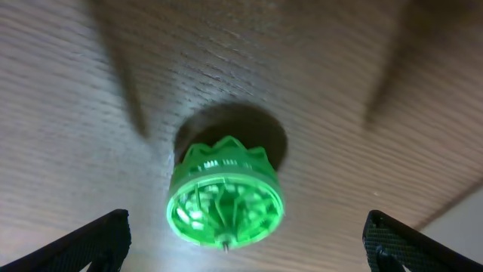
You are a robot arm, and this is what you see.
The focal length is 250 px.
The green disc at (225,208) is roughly 4.6 cm across.
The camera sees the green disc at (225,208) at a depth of 9.6 cm.
